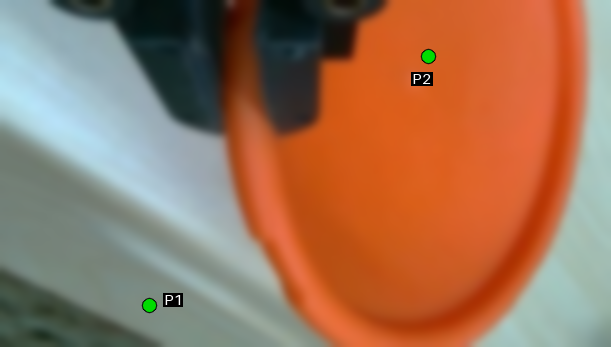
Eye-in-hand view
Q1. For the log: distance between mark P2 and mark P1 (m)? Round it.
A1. 0.14

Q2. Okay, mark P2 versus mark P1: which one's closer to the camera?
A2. mark P2

